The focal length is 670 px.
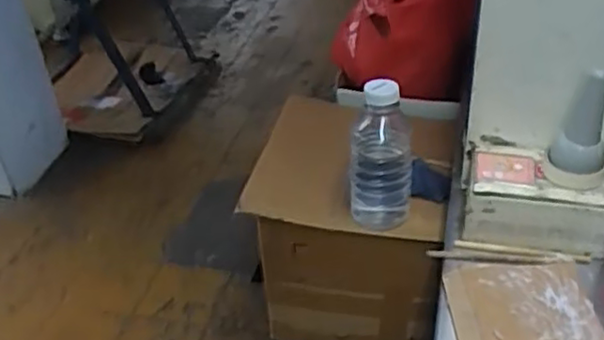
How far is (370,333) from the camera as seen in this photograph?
120.5 cm

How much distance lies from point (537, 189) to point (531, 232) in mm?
60

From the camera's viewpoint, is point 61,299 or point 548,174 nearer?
point 548,174

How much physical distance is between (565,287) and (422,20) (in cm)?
61.8

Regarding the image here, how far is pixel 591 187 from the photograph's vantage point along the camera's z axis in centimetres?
82.7

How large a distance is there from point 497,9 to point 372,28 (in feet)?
1.475

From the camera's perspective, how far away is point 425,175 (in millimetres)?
1104

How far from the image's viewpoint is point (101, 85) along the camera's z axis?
283.5cm

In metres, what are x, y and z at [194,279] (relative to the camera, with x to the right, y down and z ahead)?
(-0.308, 0.329, 2.081)

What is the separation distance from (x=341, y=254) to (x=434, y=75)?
46.5 cm

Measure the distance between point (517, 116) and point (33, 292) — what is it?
1.585 metres

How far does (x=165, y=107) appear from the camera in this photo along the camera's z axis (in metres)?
2.844

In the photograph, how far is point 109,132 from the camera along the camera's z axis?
2.704m

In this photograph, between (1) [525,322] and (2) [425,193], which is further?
(2) [425,193]

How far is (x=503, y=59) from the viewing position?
887 mm

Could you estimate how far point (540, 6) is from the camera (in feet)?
2.680

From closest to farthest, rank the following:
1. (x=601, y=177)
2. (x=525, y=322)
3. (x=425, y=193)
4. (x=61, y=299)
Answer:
(x=525, y=322)
(x=601, y=177)
(x=425, y=193)
(x=61, y=299)

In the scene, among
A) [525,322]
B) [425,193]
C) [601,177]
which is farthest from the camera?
[425,193]

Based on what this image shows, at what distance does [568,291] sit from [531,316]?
2.88 inches

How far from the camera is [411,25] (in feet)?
4.058

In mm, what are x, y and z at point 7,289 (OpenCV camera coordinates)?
(-807, 343, 2063)

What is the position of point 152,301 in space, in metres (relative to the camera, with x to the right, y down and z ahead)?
(-0.399, 0.364, 1.944)

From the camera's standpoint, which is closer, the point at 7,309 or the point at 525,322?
the point at 525,322
